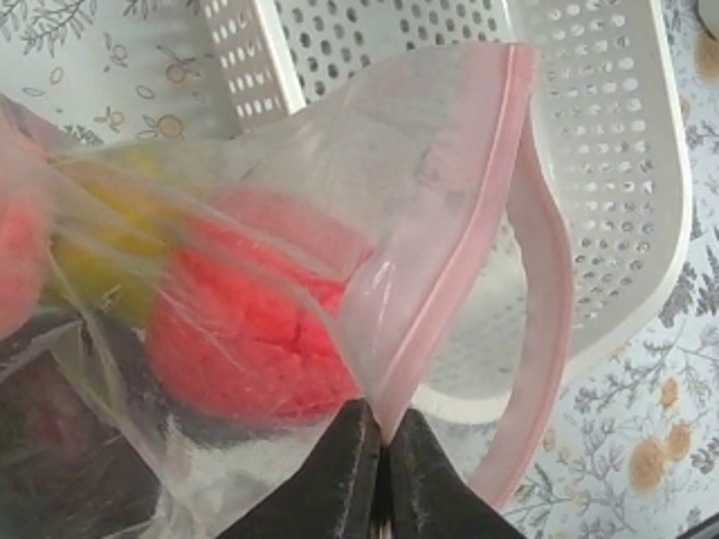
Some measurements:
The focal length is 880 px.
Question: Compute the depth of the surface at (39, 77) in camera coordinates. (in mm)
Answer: 367 millimetres

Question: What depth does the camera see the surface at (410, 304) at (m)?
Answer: 0.151 metres

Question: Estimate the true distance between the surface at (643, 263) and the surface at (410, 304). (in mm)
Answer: 369 millimetres

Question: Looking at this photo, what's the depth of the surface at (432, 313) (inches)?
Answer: 5.9 inches

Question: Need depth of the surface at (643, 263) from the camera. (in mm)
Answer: 488 millimetres

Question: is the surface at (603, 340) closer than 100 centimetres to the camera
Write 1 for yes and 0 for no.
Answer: 1

